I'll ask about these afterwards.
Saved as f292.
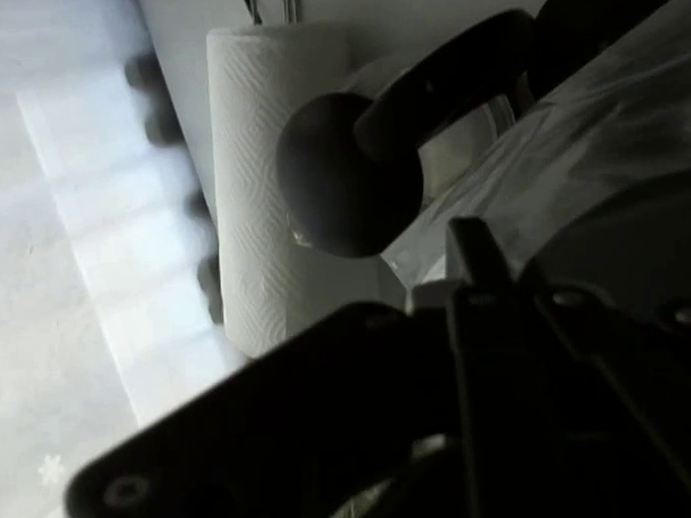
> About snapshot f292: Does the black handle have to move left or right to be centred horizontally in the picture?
left
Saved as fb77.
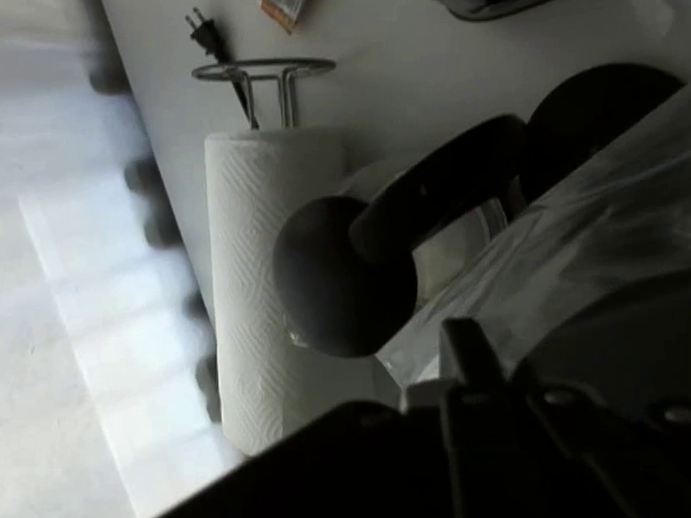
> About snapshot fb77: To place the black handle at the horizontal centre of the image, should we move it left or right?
left
